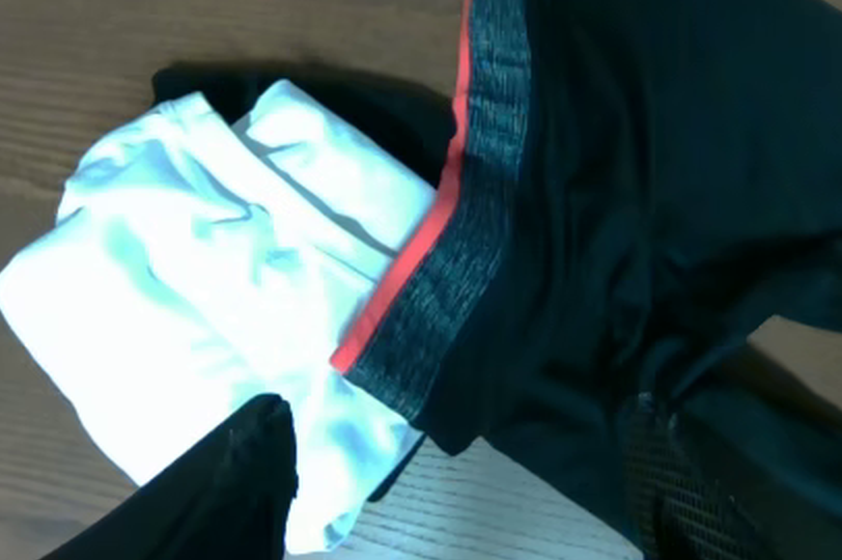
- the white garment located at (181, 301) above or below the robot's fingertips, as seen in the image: above
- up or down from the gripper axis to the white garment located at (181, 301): down
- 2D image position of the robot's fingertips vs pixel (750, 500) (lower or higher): higher
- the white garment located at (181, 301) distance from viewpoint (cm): 32.8
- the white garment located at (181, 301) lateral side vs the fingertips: left
